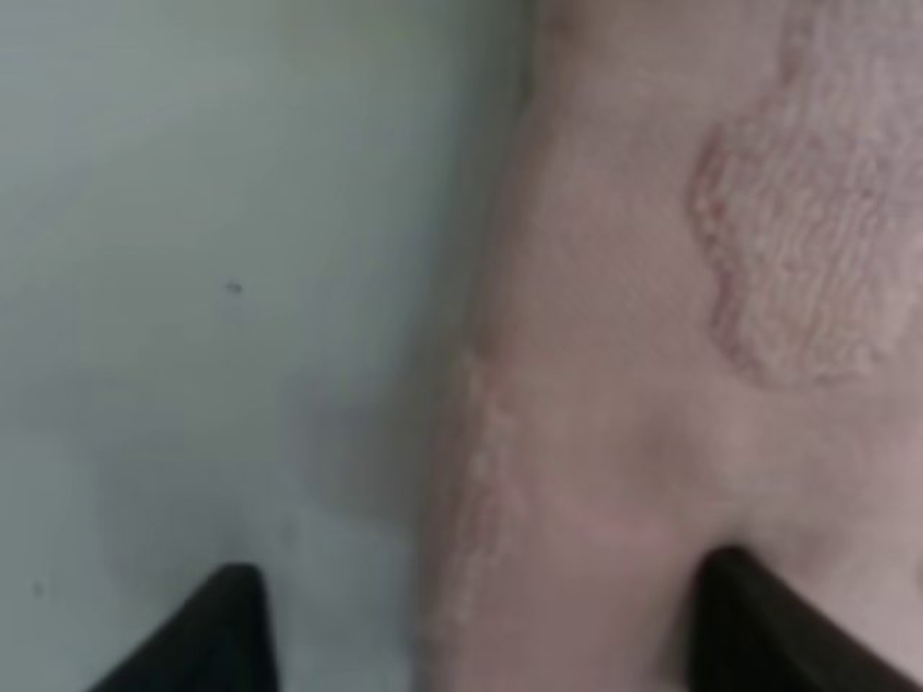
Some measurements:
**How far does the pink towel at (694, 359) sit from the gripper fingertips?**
4.2 centimetres.

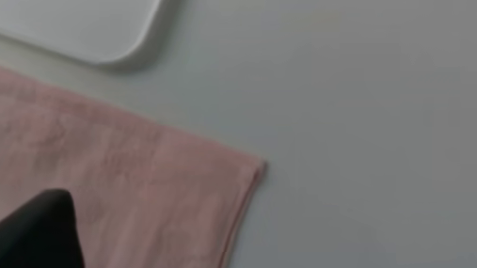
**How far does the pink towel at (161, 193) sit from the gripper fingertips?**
33.1 centimetres.

